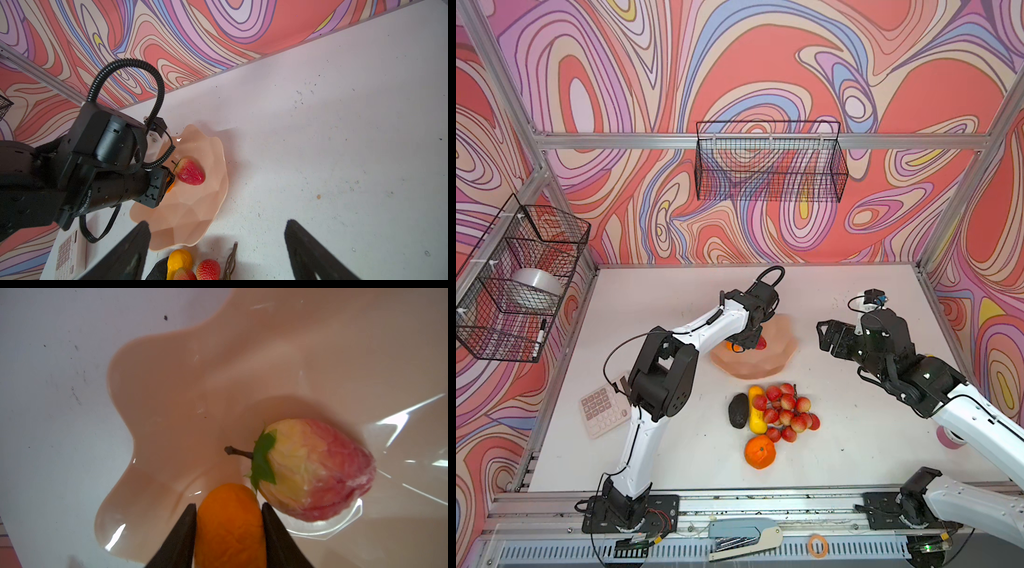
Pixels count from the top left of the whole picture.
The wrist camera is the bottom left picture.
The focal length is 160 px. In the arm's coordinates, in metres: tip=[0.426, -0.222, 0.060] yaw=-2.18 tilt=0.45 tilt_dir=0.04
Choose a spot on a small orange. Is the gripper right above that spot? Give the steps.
Small orange: pixel (230, 530)
Spot straight below the gripper: (224, 516)
Error right in the image ≈ 0.008 m
Error up in the image ≈ 0.007 m (as if seen from straight overhead; perspective puts the point's pixel below the landing spot)
Image right, in the arm's axes = (cos(yaw), sin(yaw)) = (cos(-2.18), sin(-2.18)) = (-0.572, -0.820)
Image up, in the arm's axes = (-sin(yaw), cos(yaw)) = (0.820, -0.572)
Move = error right × image right + error up × image up = 0.008 × (-0.572, -0.820) + 0.007 × (0.820, -0.572) = (0.001, -0.011) m
New position = tip + move = (0.426, -0.222) + (0.001, -0.011) = (0.427, -0.233) m
Length of the move = √(0.001² + (-0.011)²) = 0.011 m
Lined up (within 0.02 m)? 0.011 < 0.02, so yes
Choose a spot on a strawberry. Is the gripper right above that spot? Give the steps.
Strawberry: pixel (312, 470)
Spot straight below the gripper: (224, 516)
Error right in the image ≈ 0.044 m
Error up in the image ≈ 0.033 m
Image right, in the arm's axes = (cos(yaw), sin(yaw)) = (cos(-2.18), sin(-2.18)) = (-0.572, -0.820)
Image up, in the arm's axes = (-sin(yaw), cos(yaw)) = (0.820, -0.572)
Move = error right × image right + error up × image up = 0.044 × (-0.572, -0.820) + 0.033 × (0.820, -0.572) = (0.002, -0.055) m
New position = tip + move = (0.426, -0.222) + (0.002, -0.055) = (0.428, -0.277) m
Length of the move = √(0.002² + (-0.055)²) = 0.055 m
Lined up (within 0.02 m)? 0.055 ≥ 0.02, so no
